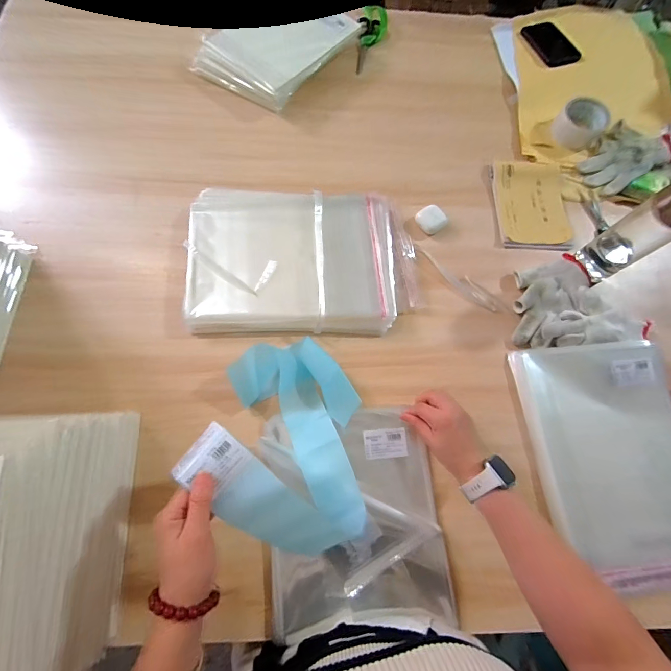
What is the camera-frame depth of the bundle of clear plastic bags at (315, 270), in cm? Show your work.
Edge pixels: (187, 259), (414, 261)
True size across the view: about 38.1 cm
Size in the image = sqrt((414 - 187)^2 + (261 - 259)^2) = 227 px
Focal length: about 330 px
Distance from the camera = focal length * true size / size in the image = 330 * 38.1 / 227 = 55.4 cm
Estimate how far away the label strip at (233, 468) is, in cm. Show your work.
Edge pixels: (307, 337), (307, 555)
True size across the view: about 26.8 cm
Size in the image = 555 - 337 = 218 px
Distance from the camera = focal length * true size / size in the image = 330 * 26.8 / 218 = 40.6 cm
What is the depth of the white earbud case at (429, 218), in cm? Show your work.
Edge pixels: (419, 228), (443, 211)
True size across the view: about 5.3 cm
Size in the image = sqrt((443 - 419)^2 + (228 - 211)^2) = 29 px
Distance from the camera = focal length * true size / size in the image = 330 * 5.3 / 29 = 60.3 cm
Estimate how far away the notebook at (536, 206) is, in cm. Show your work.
Edge pixels: (531, 162), (531, 248)
True size across the view: about 16.4 cm
Size in the image = 248 - 162 = 86 px
Distance from the camera = focal length * true size / size in the image = 330 * 16.4 / 86 = 62.9 cm
